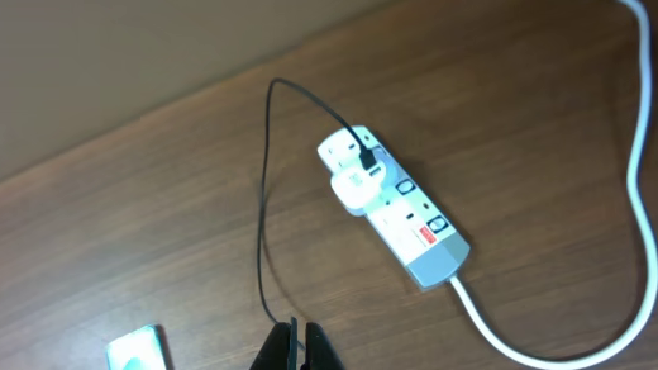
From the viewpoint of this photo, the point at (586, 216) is 43.5 centimetres away.
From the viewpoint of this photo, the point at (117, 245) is 52.5 centimetres away.
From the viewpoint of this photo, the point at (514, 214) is 44.9 centimetres away.
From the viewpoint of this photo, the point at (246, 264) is 48.2 centimetres away.
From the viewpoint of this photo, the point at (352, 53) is 57.4 centimetres away.
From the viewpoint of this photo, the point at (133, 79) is 54.2 centimetres away.
